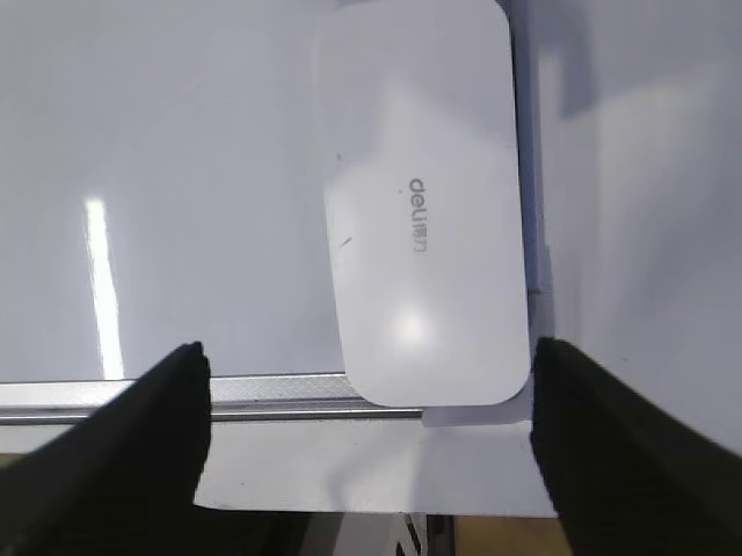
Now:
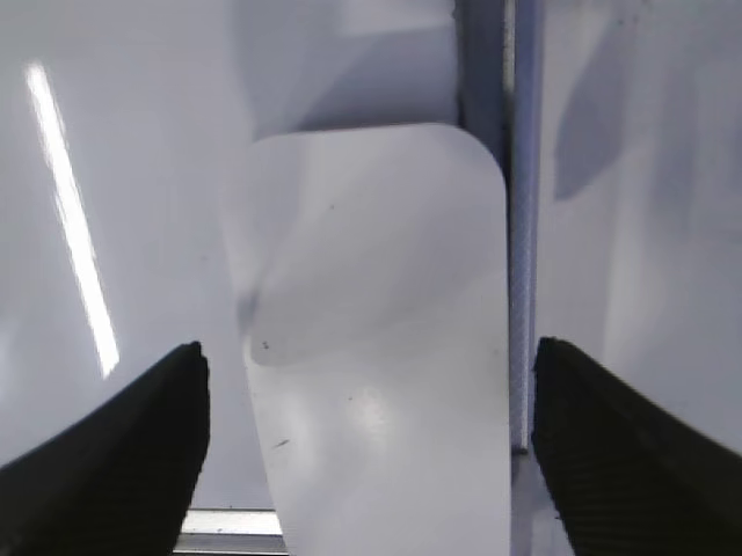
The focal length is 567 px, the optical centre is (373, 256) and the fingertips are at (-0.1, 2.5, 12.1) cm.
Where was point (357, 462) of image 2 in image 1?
[405, 250]
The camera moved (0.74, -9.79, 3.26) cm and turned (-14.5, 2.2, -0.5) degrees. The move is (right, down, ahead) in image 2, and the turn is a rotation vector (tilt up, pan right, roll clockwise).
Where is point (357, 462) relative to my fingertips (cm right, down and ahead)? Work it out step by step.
Match in image 1: (405, 250)
Lens distortion: small
Corrected for the turn = (405, 250) rotated by (14.5, -2.2, 0.5) degrees = (385, 103)
Parallax in y = 103 - 462 = -359 px
Pixels from centre = 103 - 256 = -153 px
Depth = (focal length × move down - pixels from centre × move ahead) / parallax = (567 × (-9.79) - (-153) × 3.26) / (-359) = (-5550.93 - (-498.78)) / (-359) = -5052.15 / (-359) = 14.1 cm
Right of the camera = (x - centre x) × depth / focal length = (357 - 373) × 14.1 / 567 = -0.4 cm
Down from the camera = (y - centre y) × depth / focal length = (462 - 256) × 14.1 / 567 = 5.1 cm
From the fingertips = (right, down, depth) - fingertips = (-0.4, 5.1, 14.1) - (-0.1, 2.5, 12.1) = (-0.3, 2.6, 2.0) cm
If I closed now, would that point be between the fingertips? no
